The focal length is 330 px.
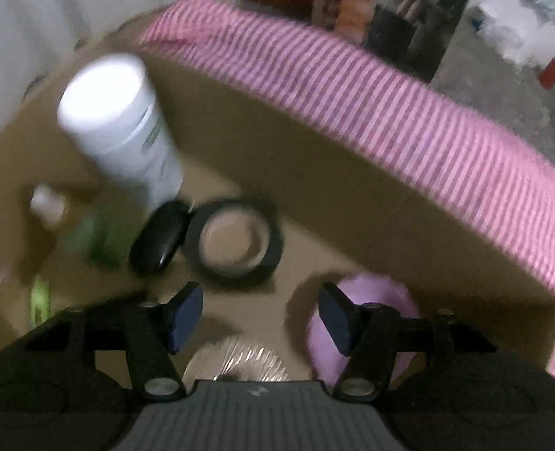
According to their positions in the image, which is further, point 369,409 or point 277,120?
point 277,120

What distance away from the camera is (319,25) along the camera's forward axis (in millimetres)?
940

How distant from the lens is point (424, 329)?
0.269 feet

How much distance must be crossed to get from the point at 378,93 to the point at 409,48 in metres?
0.785

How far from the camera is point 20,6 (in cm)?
60.8

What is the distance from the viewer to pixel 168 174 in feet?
0.825

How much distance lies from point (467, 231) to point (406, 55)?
0.952 metres

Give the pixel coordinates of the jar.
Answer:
[236,358]

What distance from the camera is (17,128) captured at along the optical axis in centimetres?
16.3

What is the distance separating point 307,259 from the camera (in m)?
0.248

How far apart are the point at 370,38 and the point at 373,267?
0.928 m

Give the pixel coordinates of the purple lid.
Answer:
(370, 290)

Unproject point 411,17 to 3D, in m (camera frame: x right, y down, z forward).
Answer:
(0.396, -0.596, 0.766)

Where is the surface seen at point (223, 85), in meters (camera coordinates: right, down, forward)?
(-0.033, -0.087, 0.193)

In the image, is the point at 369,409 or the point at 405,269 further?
the point at 405,269

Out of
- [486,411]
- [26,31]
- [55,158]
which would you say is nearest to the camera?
[486,411]

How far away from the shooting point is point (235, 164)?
0.254m

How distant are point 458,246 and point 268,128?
136mm

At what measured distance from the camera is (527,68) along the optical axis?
101.9cm
